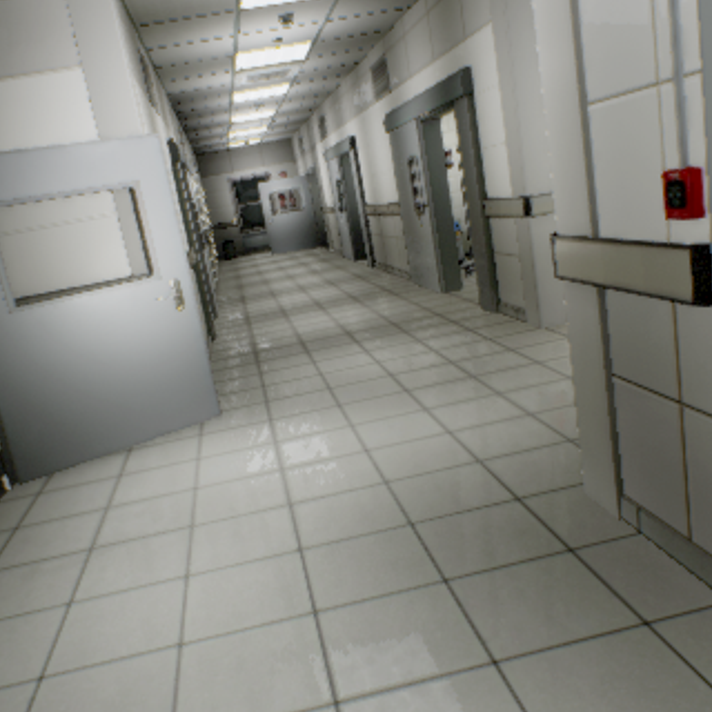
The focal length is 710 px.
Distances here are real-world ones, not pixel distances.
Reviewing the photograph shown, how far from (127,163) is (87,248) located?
75 cm

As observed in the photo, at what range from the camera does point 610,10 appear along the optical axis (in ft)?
7.59

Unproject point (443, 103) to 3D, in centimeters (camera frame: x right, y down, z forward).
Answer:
(87, -256, 727)

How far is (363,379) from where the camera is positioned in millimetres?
5676

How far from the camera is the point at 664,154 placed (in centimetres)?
220

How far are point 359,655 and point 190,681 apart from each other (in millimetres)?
569

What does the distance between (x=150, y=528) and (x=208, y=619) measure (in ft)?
3.35

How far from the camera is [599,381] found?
112 inches

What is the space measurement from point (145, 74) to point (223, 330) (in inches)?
132

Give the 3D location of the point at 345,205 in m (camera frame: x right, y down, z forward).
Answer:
(-0.24, -3.06, 14.51)

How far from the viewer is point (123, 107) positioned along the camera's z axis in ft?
16.0

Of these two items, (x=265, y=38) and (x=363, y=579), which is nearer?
(x=363, y=579)

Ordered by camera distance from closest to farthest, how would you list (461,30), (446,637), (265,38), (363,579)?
1. (446,637)
2. (363,579)
3. (461,30)
4. (265,38)

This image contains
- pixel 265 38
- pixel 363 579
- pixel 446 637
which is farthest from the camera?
pixel 265 38

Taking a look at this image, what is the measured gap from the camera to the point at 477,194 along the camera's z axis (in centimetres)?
702

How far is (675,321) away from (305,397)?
3.46 m

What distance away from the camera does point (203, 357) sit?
5.10 meters

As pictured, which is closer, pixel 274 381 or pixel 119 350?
pixel 119 350

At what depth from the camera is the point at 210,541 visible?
3.32 metres

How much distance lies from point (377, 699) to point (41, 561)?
6.70 feet

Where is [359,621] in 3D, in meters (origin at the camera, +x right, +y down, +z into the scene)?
(0.01, 0.94, 2.52)

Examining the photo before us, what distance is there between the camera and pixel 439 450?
3.96 meters
